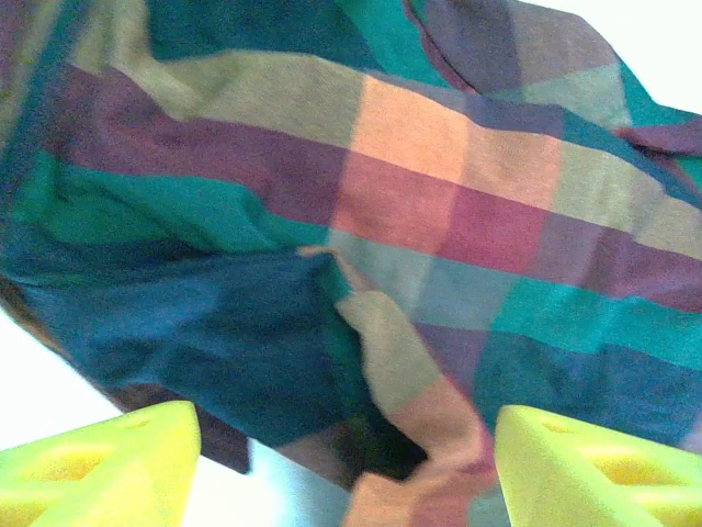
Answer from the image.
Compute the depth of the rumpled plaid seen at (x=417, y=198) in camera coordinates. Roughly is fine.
~20 centimeters
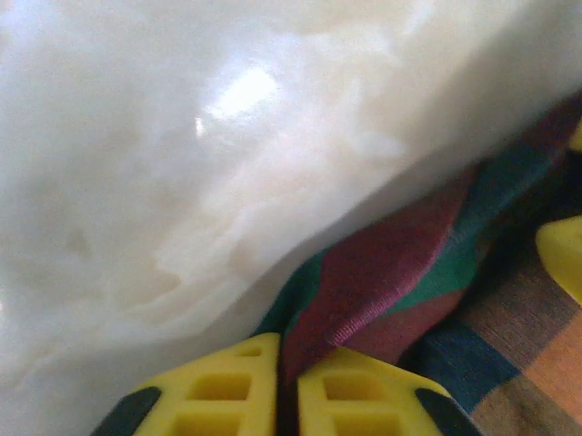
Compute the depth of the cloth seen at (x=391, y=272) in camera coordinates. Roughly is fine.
~8 centimeters
